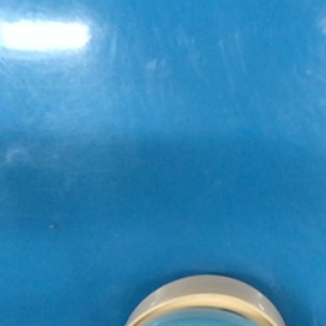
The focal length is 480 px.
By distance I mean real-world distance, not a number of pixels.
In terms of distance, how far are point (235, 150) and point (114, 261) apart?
2.11 inches

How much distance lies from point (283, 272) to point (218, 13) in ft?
0.269

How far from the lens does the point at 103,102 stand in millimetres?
152

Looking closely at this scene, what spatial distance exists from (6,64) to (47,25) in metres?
0.018

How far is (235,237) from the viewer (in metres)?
0.148

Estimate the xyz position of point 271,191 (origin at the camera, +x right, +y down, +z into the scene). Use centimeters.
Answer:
(3.3, 0.9, 14.4)

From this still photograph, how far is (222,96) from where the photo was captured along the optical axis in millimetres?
144

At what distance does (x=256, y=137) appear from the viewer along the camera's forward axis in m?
0.143

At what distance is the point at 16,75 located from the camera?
0.157 meters

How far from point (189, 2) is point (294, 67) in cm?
3.6

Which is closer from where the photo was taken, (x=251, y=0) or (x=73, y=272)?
(x=251, y=0)

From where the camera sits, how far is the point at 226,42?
5.60 inches

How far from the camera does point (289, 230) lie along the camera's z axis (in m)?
0.144

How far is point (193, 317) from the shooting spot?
0.124m

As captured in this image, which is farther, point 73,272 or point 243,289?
point 73,272

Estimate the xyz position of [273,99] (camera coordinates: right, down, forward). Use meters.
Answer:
(0.033, -0.019, 0.141)

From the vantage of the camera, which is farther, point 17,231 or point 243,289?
point 17,231
